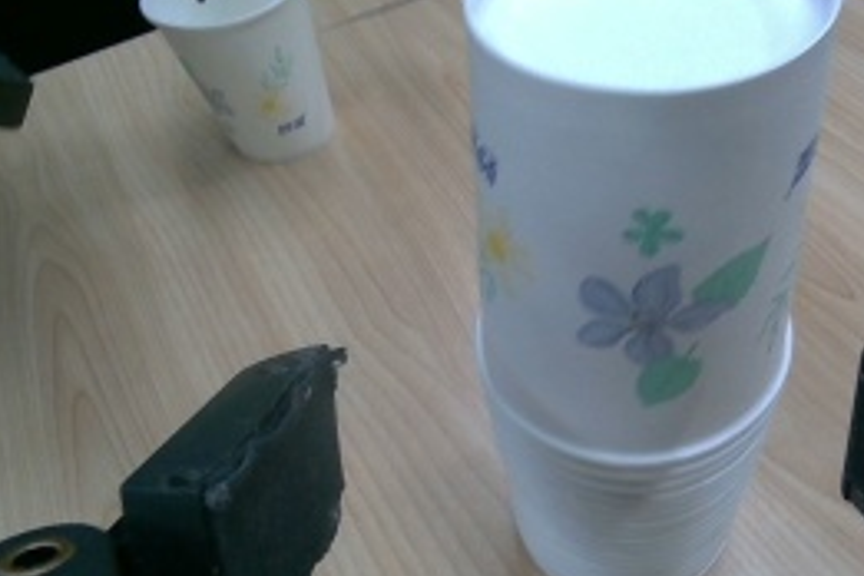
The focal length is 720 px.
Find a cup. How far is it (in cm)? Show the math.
Location: (240, 34)
Opposite edges: (187, 71), (316, 45)
Span in the image = √((316 - 187)² + (71 - 45)²) = 132 px
True span ≈ 5.9 cm
Distance = focal length × true span / span in the image = 720 × 5.9 / 132 = 32.2 cm
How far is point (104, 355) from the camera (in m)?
0.303
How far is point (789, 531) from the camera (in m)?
0.238
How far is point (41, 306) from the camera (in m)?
0.323
